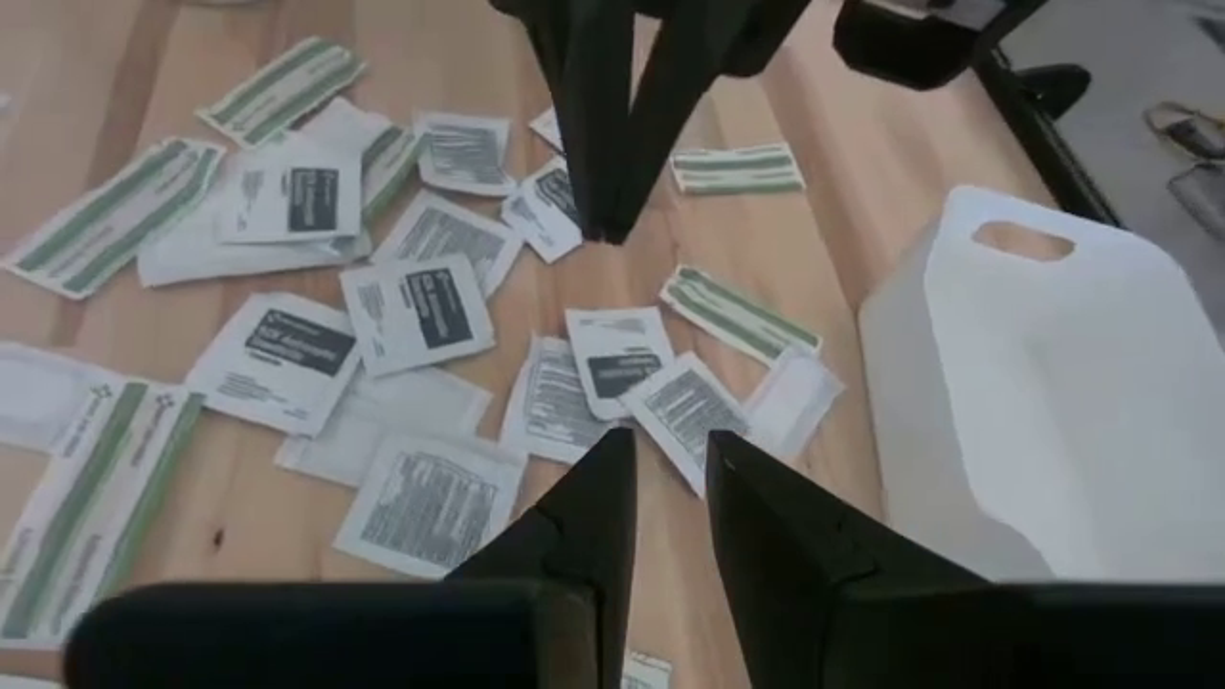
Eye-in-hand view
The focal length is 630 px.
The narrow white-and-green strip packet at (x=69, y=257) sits 23.6 centimeters from the camera.
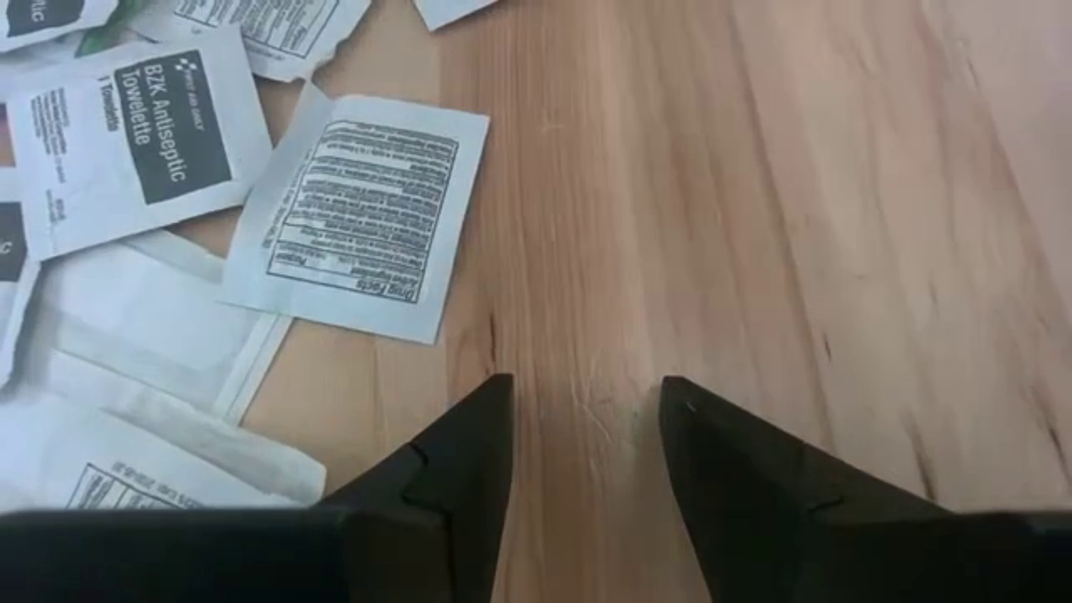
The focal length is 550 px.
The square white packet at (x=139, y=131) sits 12.8 centimeters from the camera.
